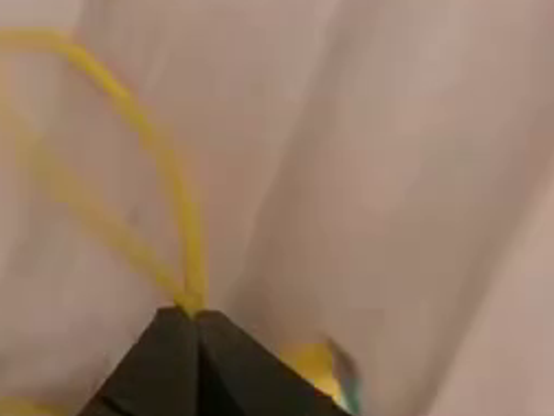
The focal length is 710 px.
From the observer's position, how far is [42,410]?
14.6 centimetres

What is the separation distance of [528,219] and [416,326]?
2.9cm

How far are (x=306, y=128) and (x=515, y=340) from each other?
59 millimetres

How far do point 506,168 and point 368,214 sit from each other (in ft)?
0.088

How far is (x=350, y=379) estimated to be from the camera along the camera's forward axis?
151mm

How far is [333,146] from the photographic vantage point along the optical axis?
141mm

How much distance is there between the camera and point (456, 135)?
0.143 meters

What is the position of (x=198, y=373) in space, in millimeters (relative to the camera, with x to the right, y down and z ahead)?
(-10, 20, 85)

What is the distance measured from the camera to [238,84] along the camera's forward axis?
5.39 inches

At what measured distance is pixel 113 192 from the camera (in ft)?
0.454

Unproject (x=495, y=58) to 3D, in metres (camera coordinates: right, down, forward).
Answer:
(0.039, -0.027, 0.141)

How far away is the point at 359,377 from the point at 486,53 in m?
0.067

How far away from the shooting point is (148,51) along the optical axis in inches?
5.27

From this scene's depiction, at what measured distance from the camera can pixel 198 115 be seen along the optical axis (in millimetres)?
137

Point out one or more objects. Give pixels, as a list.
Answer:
- thin yellow rubber band (97, 179)
